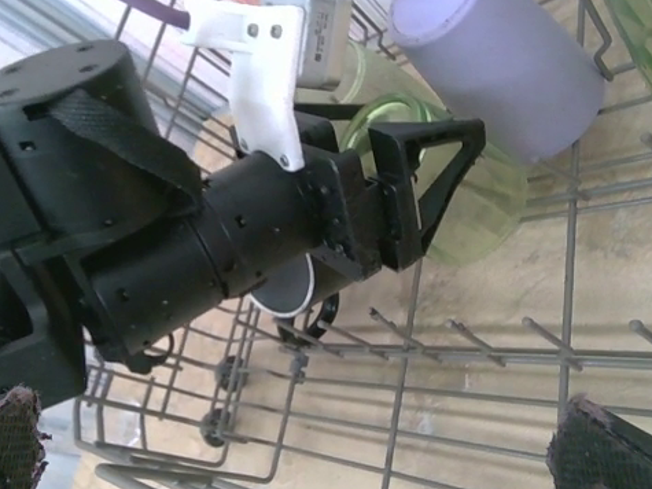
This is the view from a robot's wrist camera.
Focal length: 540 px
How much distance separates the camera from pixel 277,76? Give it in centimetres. 22.4 centimetres
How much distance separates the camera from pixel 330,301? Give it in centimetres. 46.0 centimetres
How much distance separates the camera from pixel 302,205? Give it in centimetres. 24.9 centimetres
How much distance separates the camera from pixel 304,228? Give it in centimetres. 25.4 centimetres
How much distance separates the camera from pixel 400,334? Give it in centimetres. 41.3 centimetres
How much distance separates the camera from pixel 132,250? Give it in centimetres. 21.8 centimetres
